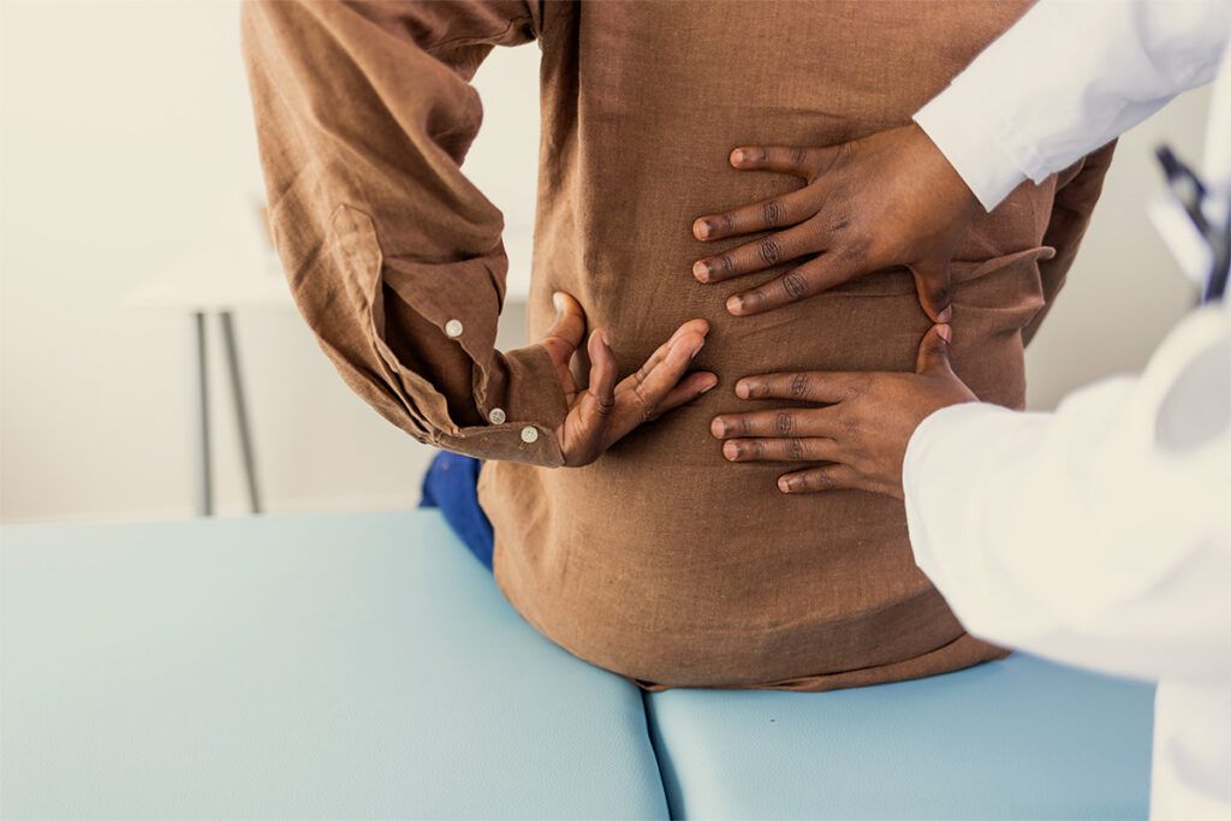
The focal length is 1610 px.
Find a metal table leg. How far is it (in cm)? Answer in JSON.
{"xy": [241, 411], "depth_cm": 244.0}
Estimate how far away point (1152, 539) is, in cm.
87.7
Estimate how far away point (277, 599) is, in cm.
147.2
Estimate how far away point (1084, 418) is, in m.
0.936
